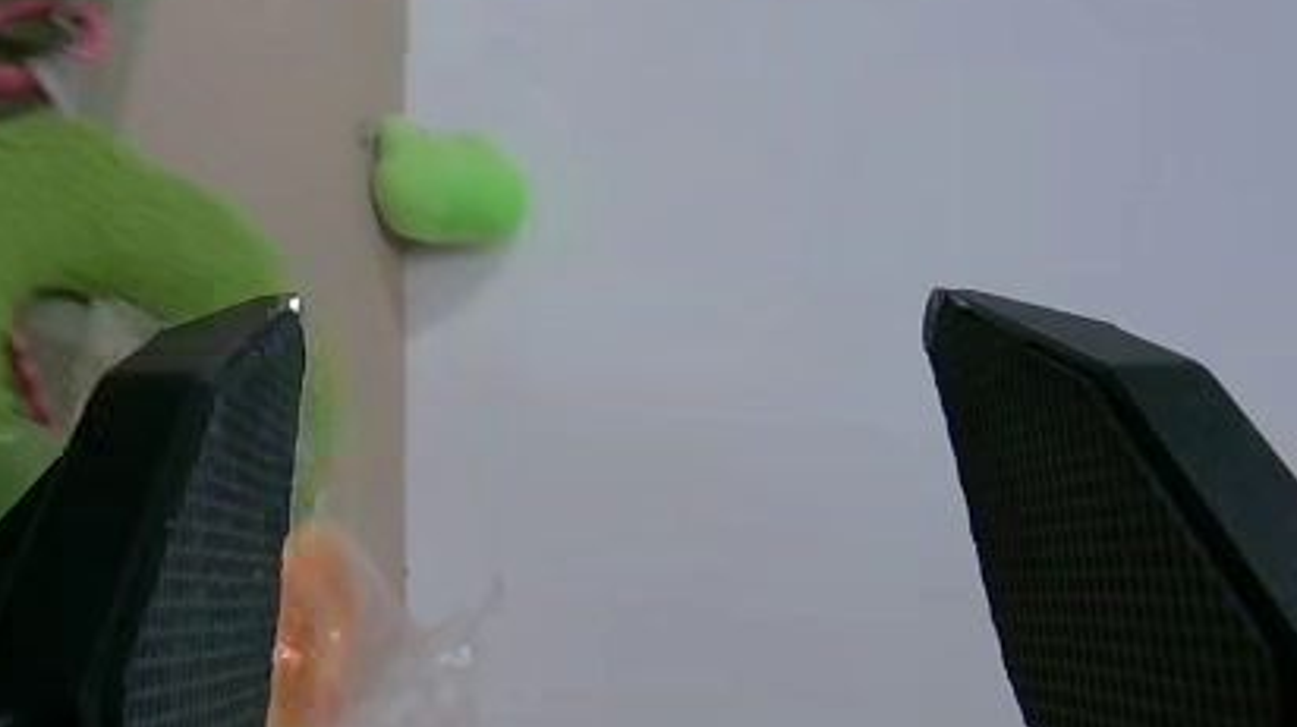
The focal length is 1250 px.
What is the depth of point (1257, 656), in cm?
6.2
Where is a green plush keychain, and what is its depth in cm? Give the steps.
Pixel: (442, 187)
Edges: (373, 180), (524, 180)
Apparent size = 524 - 373 = 151 px
Physical size: about 9.1 cm
Depth = focal length * physical size / apparent size = 1250 * 9.1 / 151 = 75.3 cm
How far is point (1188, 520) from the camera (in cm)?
6.8
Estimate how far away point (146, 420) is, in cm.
7.6
